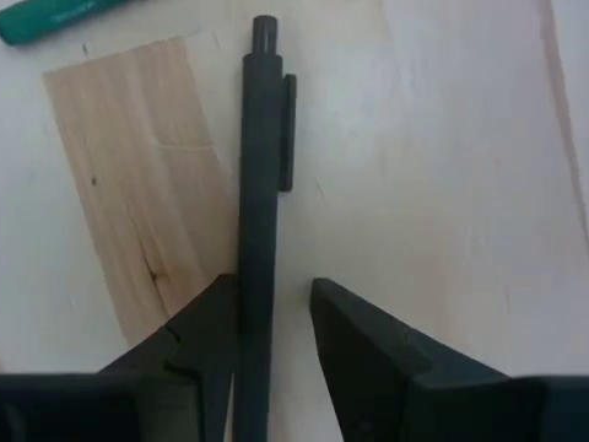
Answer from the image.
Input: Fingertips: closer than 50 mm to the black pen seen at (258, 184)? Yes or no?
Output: yes
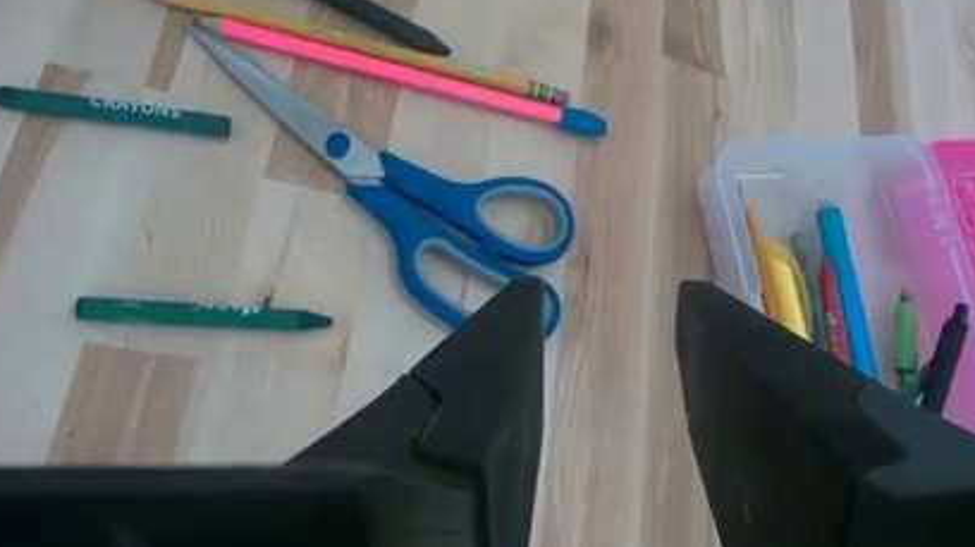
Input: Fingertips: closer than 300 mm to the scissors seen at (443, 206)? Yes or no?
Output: yes
